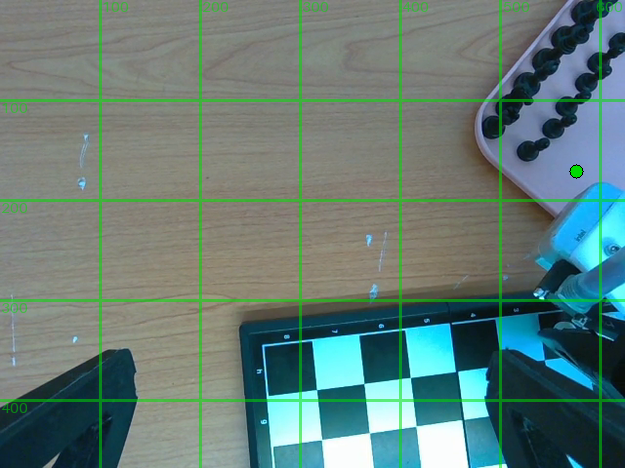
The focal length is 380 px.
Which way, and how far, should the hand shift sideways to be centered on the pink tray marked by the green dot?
20.4 cm right
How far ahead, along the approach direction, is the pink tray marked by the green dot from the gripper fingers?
21.5 cm
